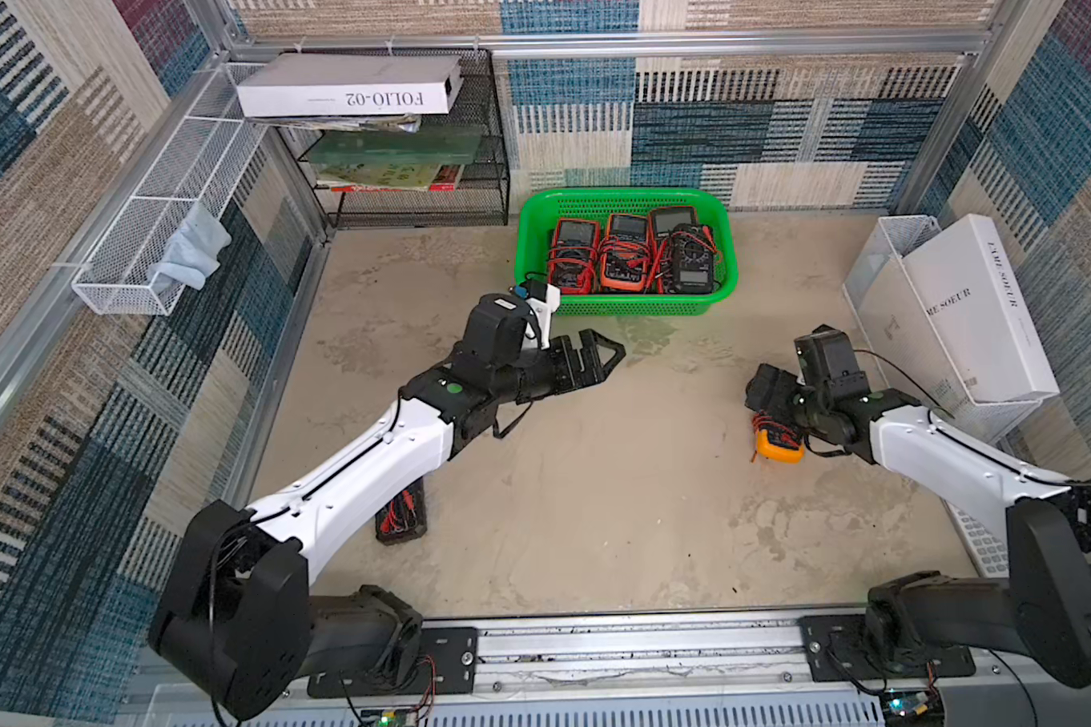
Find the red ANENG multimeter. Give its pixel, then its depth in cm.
(667, 220), 108.5 cm
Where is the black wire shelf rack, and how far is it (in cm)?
(487, 190), 103.4 cm
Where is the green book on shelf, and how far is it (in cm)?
(364, 158), 96.4 cm
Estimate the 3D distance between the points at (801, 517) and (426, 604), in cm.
52.6
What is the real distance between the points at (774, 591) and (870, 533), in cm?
16.5
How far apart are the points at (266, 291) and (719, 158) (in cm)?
86.7
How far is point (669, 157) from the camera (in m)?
1.172
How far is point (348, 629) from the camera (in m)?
0.555
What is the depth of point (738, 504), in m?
0.873
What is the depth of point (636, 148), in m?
1.153
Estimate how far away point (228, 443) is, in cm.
95.3
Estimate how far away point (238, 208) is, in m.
0.996
